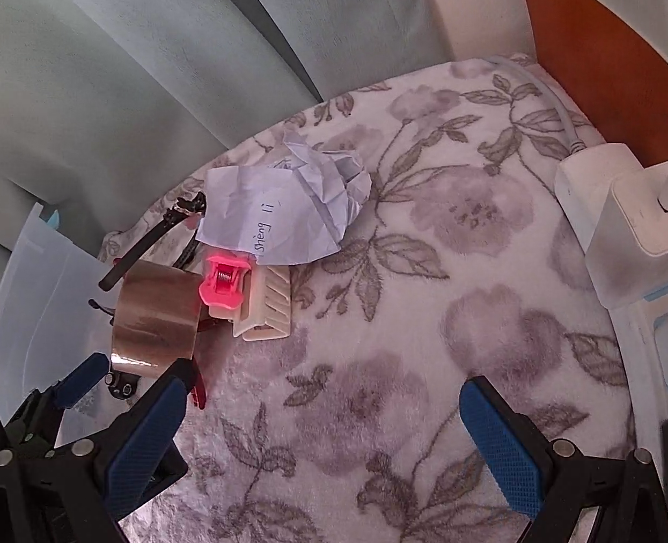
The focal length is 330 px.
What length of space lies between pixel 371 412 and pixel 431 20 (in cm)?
30.9

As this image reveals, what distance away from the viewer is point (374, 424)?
0.153 m

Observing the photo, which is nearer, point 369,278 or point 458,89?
point 369,278

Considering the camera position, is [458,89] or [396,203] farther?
[458,89]

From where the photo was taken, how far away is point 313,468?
15.7cm

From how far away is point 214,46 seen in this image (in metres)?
0.210

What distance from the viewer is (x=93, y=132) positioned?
26.3 cm

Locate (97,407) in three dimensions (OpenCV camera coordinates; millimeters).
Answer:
(-237, 136, 248)

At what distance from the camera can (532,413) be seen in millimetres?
118

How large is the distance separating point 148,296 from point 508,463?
202 millimetres

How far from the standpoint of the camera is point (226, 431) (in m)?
0.195

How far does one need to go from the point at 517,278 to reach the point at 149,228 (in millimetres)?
438

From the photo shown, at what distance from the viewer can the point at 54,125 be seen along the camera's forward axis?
229 mm

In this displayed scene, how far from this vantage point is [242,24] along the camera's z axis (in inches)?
7.78

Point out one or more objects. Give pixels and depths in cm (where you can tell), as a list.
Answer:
- orange wooden panel [598,41]
- tape roll [155,320]: 18.2 cm
- power strip [643,365]
- floral blanket [421,277]: 17.7 cm

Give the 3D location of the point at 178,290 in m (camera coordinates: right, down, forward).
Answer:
(-0.100, 0.012, 0.196)

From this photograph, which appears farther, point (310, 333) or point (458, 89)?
point (458, 89)

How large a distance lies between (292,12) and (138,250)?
21.2 centimetres
